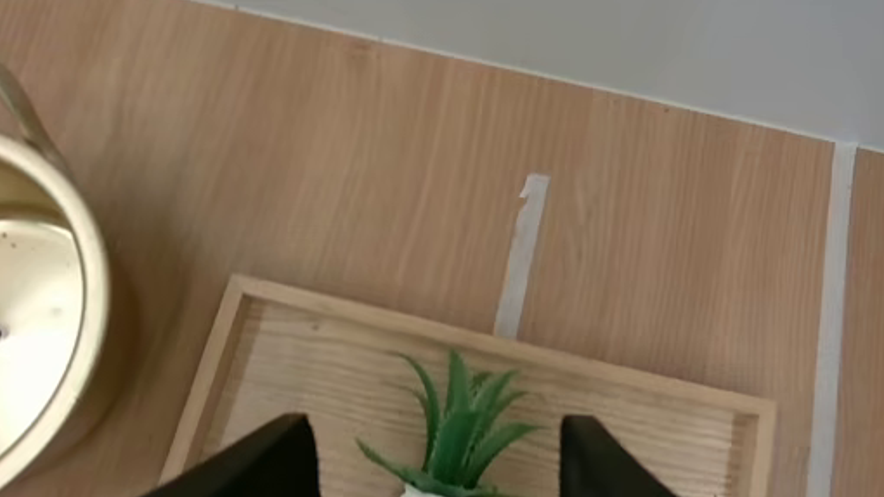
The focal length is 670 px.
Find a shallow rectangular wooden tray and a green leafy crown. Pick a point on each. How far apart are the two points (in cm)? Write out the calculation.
Shallow rectangular wooden tray: pixel (288, 348), depth ~ 32.0 cm
Green leafy crown: pixel (465, 438), depth ~ 25.9 cm
Difference across the image ~ 9.3 cm
Depth difference = 32.0 - 25.9 = 6.1 cm
Distance = sqrt(difference across the image**2 + depth difference**2) = sqrt(9.3**2 + 6.1**2) = 11.1 cm
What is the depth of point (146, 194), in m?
0.345
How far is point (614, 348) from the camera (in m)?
0.338
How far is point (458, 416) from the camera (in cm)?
25.8
